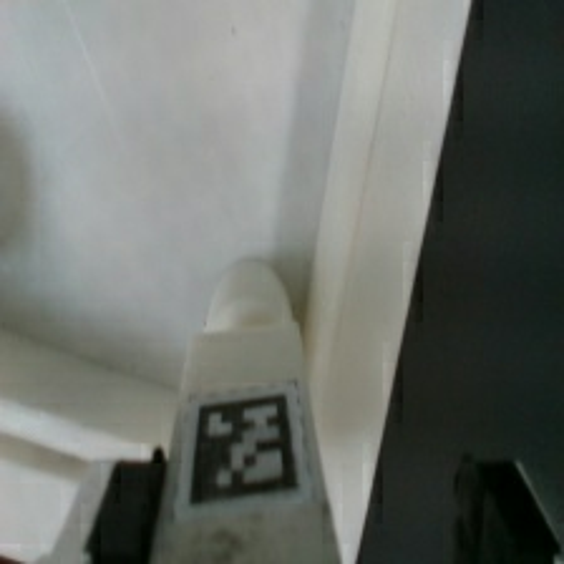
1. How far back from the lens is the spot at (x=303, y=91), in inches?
5.4 in
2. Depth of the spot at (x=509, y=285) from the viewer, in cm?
15.8 cm
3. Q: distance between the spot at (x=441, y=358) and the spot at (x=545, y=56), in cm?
7.3 cm
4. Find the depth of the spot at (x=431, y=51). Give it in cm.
11.3 cm
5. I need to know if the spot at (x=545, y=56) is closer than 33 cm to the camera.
yep
